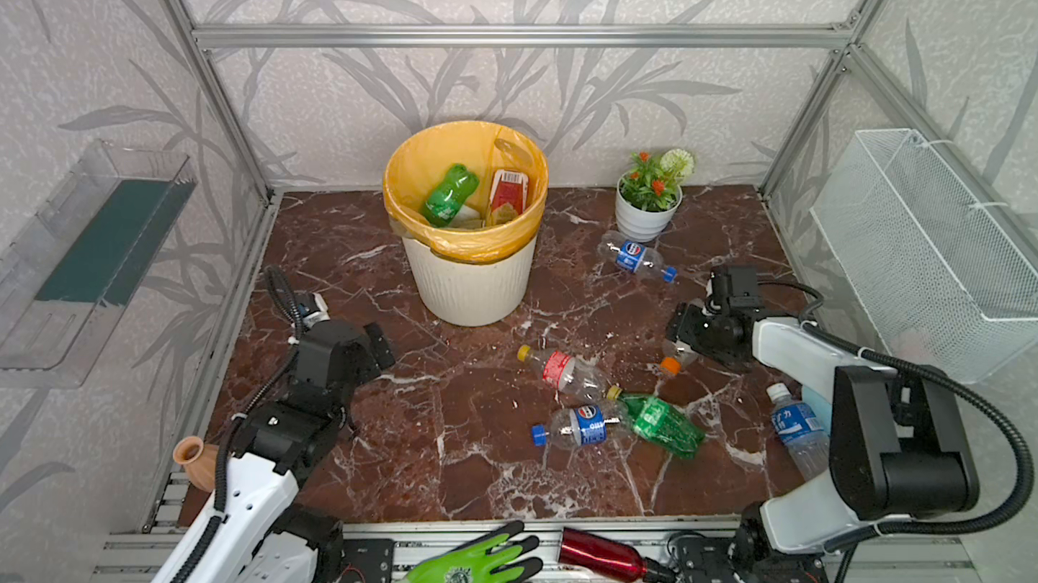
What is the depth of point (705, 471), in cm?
84.1
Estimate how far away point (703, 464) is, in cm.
84.9
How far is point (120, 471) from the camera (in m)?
0.805
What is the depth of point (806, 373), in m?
0.578
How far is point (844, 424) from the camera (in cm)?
48.4
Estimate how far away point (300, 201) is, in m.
1.213
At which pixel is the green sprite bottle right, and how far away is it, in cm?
(662, 422), 85.9 cm
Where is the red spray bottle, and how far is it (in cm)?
(583, 550), 73.0 cm
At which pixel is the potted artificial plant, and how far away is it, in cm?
(649, 194), 103.6 cm
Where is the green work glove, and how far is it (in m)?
(481, 575), 0.731 m
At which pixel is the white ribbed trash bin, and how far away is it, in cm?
(456, 292), 90.4 cm
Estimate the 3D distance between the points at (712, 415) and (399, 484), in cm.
53.0
